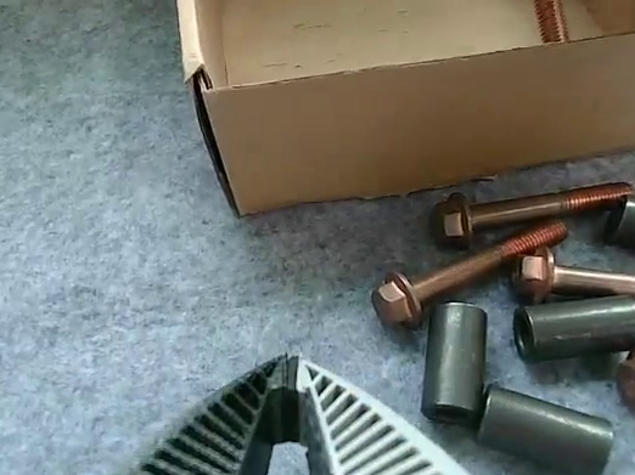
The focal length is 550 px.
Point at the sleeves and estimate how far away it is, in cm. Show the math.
Position in the image: (455, 361)
Endpoints: (451, 422), (461, 302)
Span in pixels = sqrt((461 - 451)^2 + (422 - 302)^2) = 120 px
Physical span ≈ 3.5 cm
Depth = focal length * physical span / span in pixels = 550 * 3.5 / 120 = 16.0 cm
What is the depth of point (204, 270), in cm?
19.1
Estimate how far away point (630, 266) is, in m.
0.18
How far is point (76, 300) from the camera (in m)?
0.19
